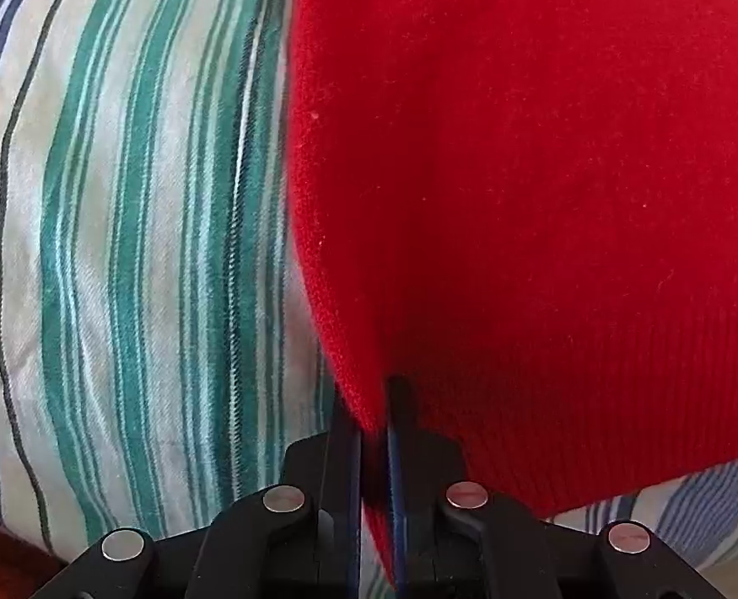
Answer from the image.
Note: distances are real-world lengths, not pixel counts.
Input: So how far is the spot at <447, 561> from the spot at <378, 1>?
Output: Approximately 12.8 centimetres.
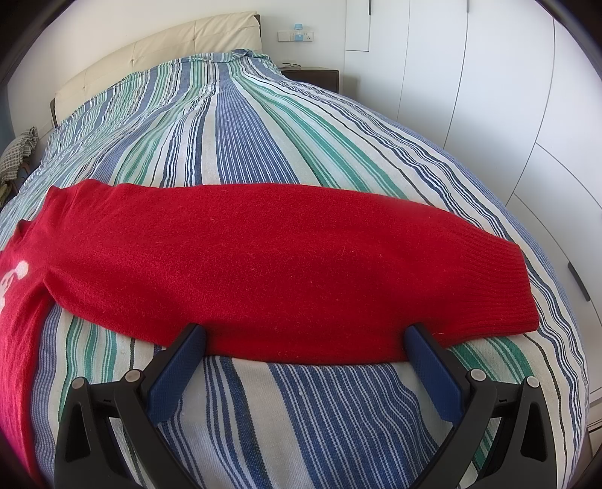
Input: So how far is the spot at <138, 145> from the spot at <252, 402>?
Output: Approximately 36.5 centimetres.
